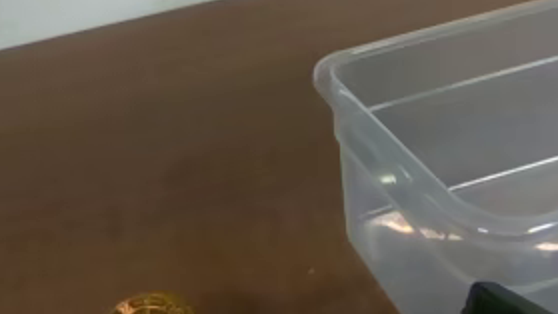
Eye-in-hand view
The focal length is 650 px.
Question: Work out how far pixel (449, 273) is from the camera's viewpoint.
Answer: 0.257 m

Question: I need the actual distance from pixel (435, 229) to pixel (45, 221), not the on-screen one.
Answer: 0.237 m

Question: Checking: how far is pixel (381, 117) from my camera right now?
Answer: 0.326 m

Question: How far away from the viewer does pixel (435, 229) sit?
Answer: 0.236 m

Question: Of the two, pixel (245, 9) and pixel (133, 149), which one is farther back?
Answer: Pixel (245, 9)

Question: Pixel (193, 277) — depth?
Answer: 0.338 m

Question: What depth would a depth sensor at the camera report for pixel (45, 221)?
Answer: 0.377 m

